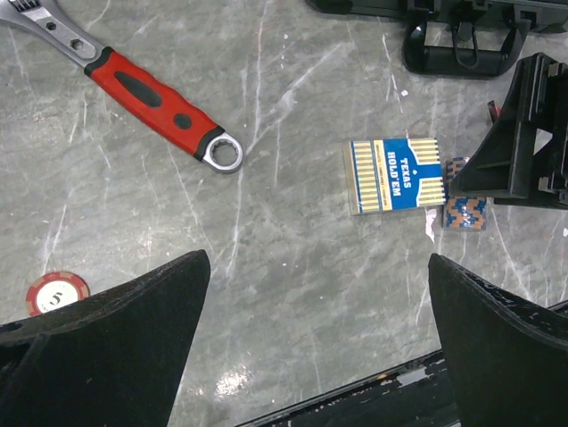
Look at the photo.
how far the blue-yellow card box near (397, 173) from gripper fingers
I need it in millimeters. 222 millimeters
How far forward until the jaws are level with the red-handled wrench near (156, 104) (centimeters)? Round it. 18 centimeters
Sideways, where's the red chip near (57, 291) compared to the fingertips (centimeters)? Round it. left by 20 centimeters
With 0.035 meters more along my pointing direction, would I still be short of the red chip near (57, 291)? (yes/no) yes
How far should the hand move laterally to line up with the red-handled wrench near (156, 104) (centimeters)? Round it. left by 13 centimeters
